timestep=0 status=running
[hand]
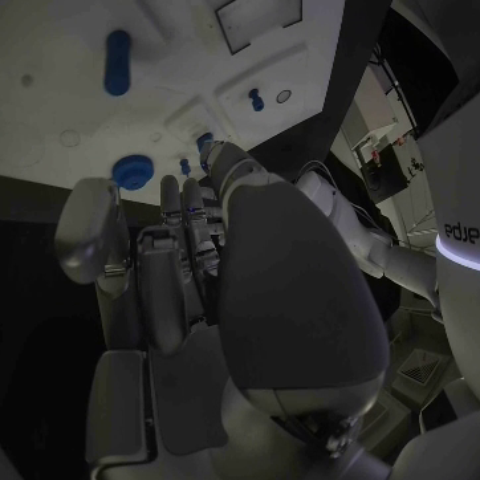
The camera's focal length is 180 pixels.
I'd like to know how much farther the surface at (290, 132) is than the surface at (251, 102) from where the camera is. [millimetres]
112 mm

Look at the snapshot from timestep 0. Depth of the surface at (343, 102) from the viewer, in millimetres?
268 mm

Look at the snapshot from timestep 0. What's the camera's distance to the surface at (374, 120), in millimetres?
985 mm

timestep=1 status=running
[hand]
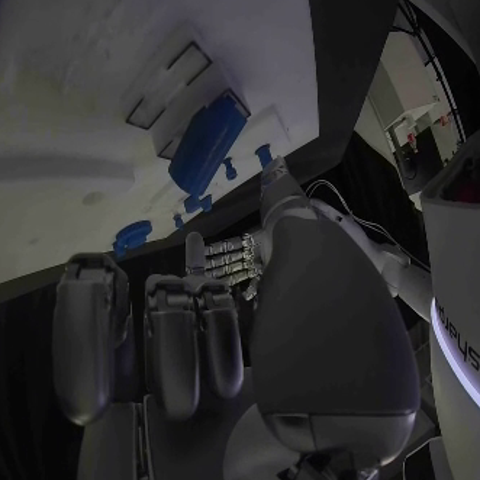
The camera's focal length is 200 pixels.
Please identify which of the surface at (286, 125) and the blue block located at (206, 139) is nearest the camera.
the blue block located at (206, 139)

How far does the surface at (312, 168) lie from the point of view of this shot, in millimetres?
499 mm

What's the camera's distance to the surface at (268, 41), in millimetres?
102 mm

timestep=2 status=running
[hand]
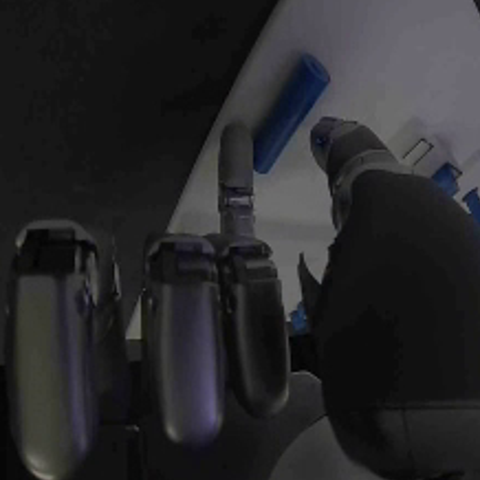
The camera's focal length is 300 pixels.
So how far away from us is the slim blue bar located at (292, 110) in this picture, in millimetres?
116 mm

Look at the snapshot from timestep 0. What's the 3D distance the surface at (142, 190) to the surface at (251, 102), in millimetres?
218 mm

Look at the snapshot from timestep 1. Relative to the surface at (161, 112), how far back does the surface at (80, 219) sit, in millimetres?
48 mm

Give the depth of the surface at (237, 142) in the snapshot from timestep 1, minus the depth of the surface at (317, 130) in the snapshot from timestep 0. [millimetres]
-144 mm

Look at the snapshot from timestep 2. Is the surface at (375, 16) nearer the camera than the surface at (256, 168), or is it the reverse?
the surface at (375, 16)

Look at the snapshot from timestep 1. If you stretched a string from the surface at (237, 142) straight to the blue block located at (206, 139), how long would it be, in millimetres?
83 mm

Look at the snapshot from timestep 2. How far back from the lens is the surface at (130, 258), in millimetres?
206 mm

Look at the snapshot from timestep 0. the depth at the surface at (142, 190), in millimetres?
281 mm

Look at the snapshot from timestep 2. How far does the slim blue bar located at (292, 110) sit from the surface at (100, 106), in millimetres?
82 mm

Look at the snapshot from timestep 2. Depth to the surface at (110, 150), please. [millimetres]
135 mm

